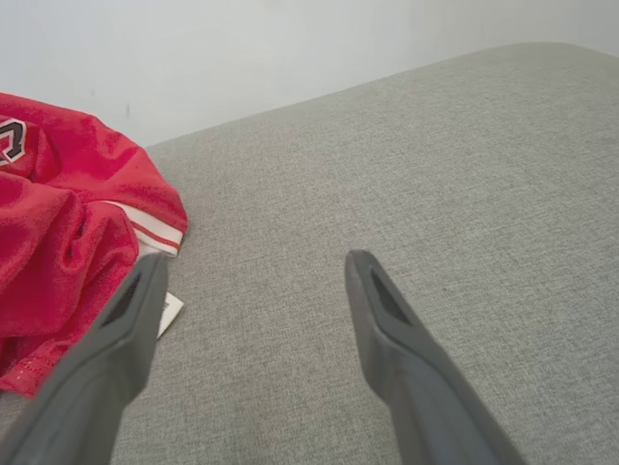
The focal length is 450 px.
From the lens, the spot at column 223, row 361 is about 7.6 in away.
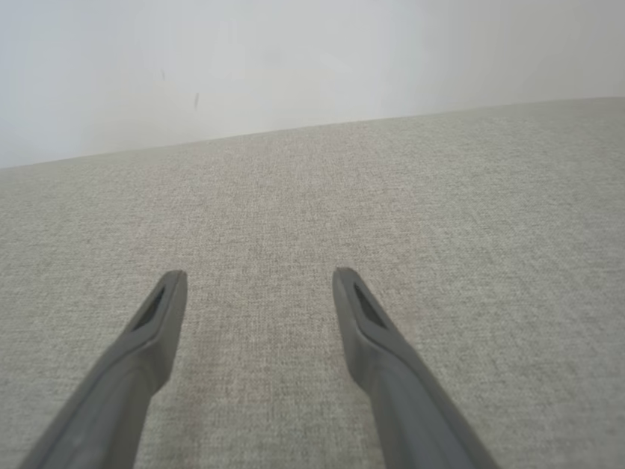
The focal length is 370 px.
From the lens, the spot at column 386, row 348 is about 3.2 in away.
